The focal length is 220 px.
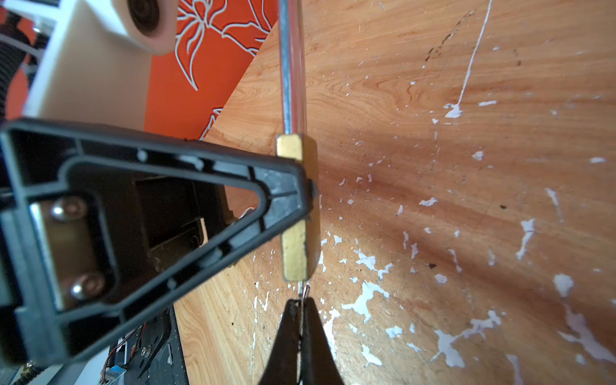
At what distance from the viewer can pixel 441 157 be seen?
16.9 cm

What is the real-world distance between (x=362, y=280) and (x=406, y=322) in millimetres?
37

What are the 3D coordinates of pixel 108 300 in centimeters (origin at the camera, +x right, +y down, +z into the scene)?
(-5.5, 3.1, 6.2)

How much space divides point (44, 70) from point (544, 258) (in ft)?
0.787

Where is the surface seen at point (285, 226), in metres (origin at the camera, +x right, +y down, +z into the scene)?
(-0.005, 0.011, 0.065)

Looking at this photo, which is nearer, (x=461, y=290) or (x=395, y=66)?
(x=461, y=290)

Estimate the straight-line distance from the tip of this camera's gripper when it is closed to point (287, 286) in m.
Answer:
0.123

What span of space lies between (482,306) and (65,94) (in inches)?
8.72

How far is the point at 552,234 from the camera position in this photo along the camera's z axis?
11.5cm

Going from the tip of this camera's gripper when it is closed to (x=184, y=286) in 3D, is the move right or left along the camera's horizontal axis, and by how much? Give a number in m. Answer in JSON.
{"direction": "left", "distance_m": 0.033}

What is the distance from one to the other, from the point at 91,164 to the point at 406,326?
0.173 metres

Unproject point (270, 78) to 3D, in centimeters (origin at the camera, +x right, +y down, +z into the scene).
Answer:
(-6.5, -21.6, 46.7)

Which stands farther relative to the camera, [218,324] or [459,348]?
[218,324]

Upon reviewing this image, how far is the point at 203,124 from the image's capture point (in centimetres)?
63.3

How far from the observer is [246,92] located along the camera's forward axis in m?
0.528

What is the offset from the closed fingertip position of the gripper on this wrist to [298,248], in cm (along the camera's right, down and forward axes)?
(0.0, -3.1, -2.3)

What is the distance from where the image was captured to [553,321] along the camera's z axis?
103 millimetres

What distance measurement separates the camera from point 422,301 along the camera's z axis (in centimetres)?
13.8

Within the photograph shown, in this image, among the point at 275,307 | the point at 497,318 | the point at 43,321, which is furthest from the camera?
the point at 275,307

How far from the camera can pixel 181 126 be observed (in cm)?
60.1

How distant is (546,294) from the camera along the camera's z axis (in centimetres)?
10.8

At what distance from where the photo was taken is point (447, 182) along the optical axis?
0.522ft

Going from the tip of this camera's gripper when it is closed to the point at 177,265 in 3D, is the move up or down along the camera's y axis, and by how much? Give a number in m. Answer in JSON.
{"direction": "up", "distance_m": 0.028}

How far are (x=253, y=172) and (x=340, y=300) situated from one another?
14.6 cm

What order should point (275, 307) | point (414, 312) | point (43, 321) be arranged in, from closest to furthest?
1. point (43, 321)
2. point (414, 312)
3. point (275, 307)

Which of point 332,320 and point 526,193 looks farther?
point 332,320
